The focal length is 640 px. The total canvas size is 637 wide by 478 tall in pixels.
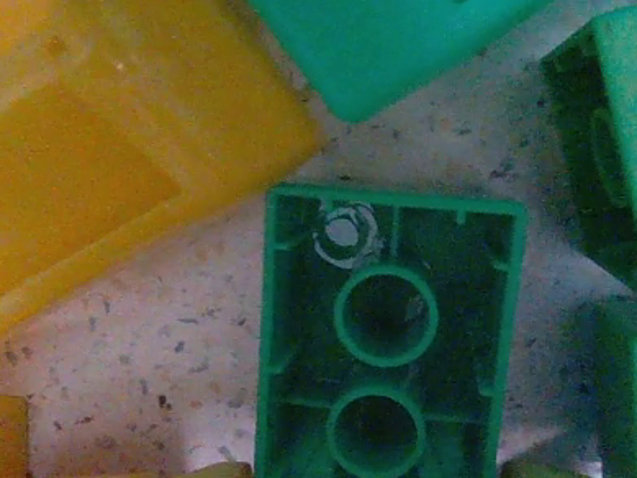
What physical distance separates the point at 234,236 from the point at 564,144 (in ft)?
0.17

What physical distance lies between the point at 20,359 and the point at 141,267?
0.03 meters

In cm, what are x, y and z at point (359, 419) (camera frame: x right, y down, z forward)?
(0.7, 2.9, 10.2)

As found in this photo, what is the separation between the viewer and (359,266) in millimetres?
95

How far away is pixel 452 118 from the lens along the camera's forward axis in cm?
9.7

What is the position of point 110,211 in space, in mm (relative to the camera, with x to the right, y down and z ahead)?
(-22, -3, 70)

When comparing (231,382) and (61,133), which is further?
(231,382)

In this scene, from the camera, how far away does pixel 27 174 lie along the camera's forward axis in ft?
0.21

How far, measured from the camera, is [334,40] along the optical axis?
0.192 feet

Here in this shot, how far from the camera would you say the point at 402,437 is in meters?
0.10

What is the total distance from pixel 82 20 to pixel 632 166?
5.4 cm

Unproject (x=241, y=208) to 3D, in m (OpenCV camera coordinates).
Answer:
(-0.012, -0.005, 0.105)

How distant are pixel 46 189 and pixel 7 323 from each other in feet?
0.07

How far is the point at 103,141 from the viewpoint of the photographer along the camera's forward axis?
0.06 m

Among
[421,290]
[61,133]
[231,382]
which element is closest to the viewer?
[61,133]

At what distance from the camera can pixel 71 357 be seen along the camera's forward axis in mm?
114

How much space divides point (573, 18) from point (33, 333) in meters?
0.10

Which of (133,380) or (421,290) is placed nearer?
(421,290)

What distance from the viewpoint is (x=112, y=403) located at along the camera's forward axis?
114mm

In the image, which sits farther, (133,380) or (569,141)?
(133,380)

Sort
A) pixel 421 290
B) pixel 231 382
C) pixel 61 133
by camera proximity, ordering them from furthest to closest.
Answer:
pixel 231 382 → pixel 421 290 → pixel 61 133

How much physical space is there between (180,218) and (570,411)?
6.9cm

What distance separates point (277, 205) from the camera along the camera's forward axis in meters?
0.08
